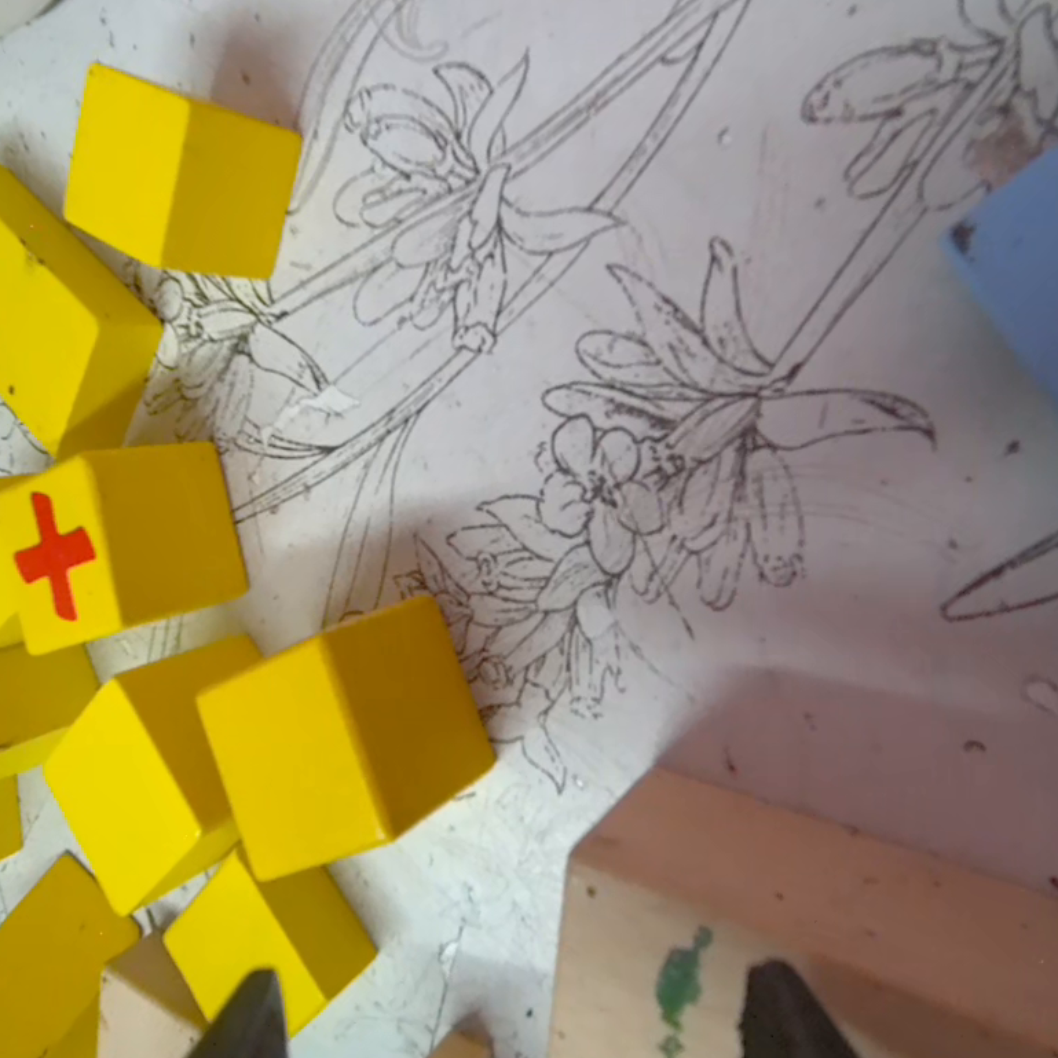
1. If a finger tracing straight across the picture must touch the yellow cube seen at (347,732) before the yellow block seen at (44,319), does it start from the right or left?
right
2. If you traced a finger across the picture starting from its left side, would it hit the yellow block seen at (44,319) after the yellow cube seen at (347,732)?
no
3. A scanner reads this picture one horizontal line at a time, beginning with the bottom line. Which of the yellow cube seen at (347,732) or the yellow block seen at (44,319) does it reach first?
the yellow cube
